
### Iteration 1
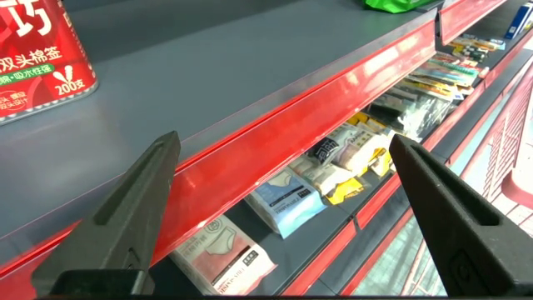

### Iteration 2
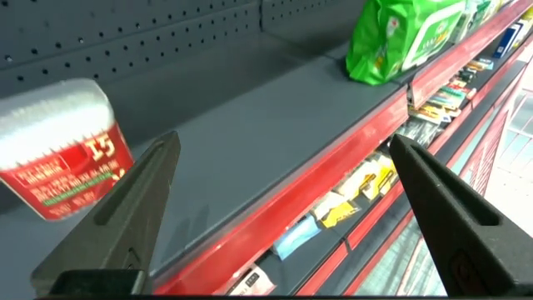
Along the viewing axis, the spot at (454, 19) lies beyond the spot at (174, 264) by 168mm.
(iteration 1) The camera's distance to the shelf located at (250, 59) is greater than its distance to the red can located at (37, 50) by 72mm.
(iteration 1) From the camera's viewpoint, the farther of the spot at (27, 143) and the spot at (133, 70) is the spot at (133, 70).
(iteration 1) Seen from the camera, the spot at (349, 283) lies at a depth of 852mm.
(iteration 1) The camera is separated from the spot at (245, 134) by 171mm.
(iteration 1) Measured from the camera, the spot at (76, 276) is 63mm away.
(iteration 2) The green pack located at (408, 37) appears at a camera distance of 324mm.
